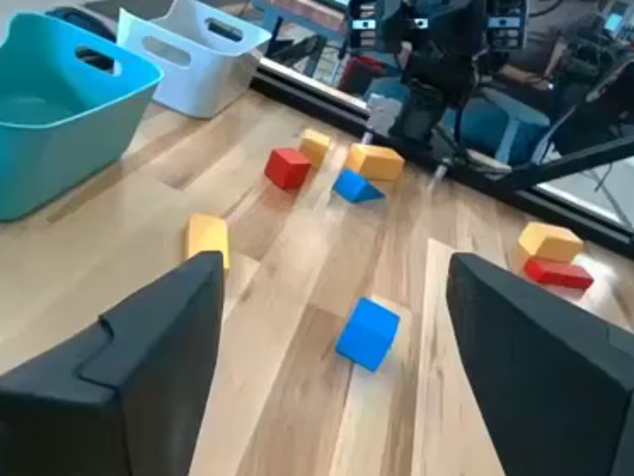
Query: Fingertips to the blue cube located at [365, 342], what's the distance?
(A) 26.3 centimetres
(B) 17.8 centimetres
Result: A
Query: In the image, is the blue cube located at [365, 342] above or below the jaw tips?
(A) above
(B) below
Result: B
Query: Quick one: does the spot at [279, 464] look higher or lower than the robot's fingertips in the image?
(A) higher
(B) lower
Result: B
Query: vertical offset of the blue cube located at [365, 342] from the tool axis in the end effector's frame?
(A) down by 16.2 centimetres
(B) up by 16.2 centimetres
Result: A
